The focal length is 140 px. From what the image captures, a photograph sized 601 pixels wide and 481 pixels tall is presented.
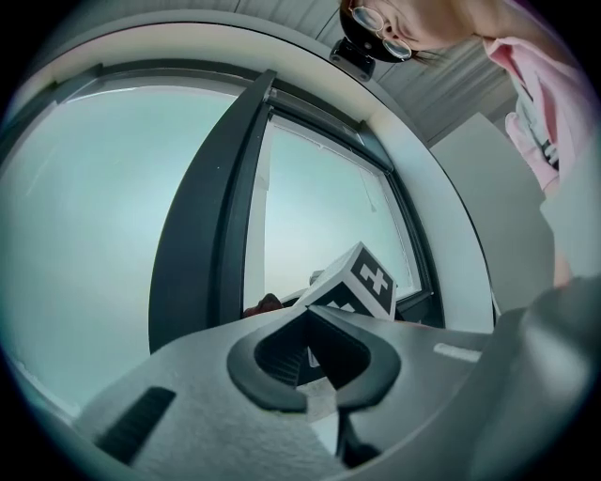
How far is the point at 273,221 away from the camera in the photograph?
0.37m

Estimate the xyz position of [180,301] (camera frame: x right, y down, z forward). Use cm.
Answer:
(-14.8, 7.4, 13.2)

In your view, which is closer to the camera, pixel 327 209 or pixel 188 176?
pixel 188 176

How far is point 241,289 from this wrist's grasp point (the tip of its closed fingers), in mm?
143

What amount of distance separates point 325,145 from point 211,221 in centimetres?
65.8

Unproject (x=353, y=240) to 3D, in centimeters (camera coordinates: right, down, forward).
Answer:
(18.0, 0.1, 49.4)

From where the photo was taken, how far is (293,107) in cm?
48.0

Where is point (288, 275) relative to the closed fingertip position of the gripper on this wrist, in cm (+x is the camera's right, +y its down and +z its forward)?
(-4.3, 3.4, 22.6)

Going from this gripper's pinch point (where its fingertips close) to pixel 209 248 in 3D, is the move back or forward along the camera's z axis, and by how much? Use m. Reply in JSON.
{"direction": "forward", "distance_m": 0.062}

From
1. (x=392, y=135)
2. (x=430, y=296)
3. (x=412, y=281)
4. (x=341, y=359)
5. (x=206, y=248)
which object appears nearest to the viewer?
(x=341, y=359)

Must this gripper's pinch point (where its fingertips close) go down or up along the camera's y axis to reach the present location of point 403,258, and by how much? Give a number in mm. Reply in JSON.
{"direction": "down", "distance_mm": 45}

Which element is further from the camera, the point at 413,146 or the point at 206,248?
the point at 413,146

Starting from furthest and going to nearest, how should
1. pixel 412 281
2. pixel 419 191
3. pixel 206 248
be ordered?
pixel 419 191
pixel 412 281
pixel 206 248

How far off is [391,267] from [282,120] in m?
0.79

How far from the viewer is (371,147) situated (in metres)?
1.03

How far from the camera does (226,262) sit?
20.2 centimetres

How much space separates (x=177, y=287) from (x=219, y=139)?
29.9cm

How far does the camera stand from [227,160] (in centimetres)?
23.6

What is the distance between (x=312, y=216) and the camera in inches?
17.38

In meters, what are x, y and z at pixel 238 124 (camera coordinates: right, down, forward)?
(-0.166, -0.298, 0.288)

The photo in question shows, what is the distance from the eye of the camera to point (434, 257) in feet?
1.94

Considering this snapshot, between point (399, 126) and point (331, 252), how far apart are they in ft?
4.06

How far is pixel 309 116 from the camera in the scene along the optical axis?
0.51 m

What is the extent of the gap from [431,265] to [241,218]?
84.6 cm

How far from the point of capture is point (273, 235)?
0.36m

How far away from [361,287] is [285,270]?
262 millimetres
